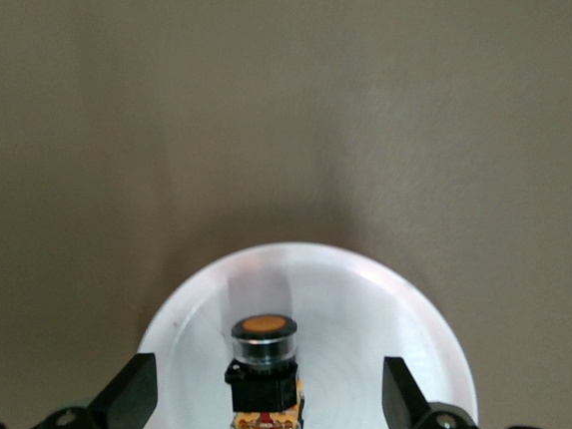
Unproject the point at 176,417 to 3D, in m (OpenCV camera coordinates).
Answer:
(-0.062, 0.115, 0.216)

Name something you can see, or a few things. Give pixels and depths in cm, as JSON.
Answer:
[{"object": "pale pink plate", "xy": [376, 293], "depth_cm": 20.0}, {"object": "orange switch", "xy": [264, 377], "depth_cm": 18.0}]

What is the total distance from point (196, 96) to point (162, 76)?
23 millimetres

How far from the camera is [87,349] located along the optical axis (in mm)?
232

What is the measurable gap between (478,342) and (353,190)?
108 millimetres

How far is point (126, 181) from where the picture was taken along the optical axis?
22.8 centimetres

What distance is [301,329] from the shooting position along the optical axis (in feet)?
0.685

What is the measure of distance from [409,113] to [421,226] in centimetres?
6.2

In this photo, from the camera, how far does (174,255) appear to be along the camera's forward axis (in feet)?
0.737

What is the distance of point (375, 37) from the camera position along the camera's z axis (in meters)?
0.210

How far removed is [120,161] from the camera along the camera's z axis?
22.8cm

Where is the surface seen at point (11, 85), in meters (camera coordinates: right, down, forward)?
(-0.163, -0.077, 0.235)

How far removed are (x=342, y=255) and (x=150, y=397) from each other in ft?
0.352

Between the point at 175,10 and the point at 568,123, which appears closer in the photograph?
the point at 568,123

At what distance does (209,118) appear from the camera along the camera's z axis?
0.726 ft

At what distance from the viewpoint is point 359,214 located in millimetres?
212
